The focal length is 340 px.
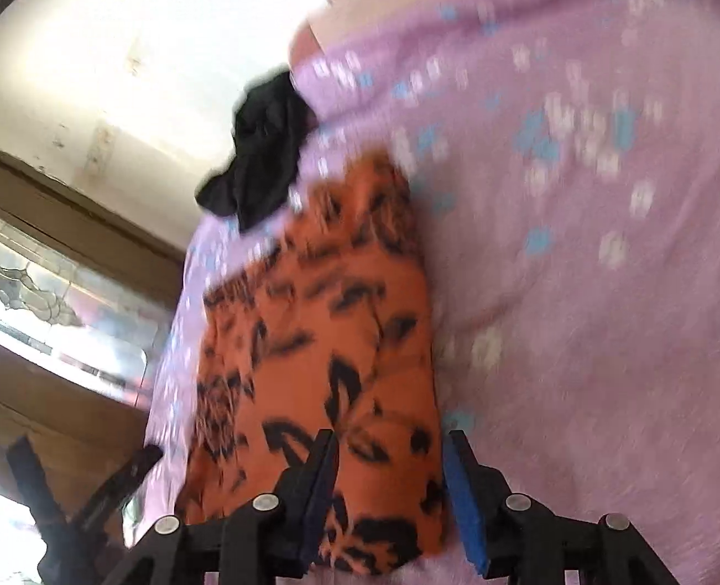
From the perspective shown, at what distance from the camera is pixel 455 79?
33.8 centimetres

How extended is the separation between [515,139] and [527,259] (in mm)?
118

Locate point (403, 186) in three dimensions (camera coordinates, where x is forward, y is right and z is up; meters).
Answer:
(0.245, 0.031, 0.080)

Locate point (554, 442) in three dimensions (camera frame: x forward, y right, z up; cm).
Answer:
(11.1, 7.9, -5.8)

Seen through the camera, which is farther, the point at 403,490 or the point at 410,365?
the point at 410,365

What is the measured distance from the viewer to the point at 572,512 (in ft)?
0.292

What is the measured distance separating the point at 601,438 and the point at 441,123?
11.99 inches

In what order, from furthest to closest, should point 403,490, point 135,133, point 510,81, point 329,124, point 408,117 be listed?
point 135,133, point 329,124, point 408,117, point 510,81, point 403,490

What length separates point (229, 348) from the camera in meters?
0.253

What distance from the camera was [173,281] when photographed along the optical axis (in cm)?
111.3

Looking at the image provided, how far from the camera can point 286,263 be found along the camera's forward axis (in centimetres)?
24.3

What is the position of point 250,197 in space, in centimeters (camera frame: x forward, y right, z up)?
(53.4, -18.2, 16.3)

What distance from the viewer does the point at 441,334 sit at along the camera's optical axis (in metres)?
0.183

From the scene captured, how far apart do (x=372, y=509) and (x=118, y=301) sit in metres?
1.161

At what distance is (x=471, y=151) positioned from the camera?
9.81 inches

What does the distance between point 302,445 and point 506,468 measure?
0.292ft

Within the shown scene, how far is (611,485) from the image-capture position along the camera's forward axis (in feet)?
0.278

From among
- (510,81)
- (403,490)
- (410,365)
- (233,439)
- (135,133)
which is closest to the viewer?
(403,490)

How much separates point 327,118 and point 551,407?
1.800 ft

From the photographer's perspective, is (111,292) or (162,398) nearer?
(162,398)

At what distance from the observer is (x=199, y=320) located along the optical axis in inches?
21.50

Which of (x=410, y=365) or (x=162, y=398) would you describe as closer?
(x=410, y=365)

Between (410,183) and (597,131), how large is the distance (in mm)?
160
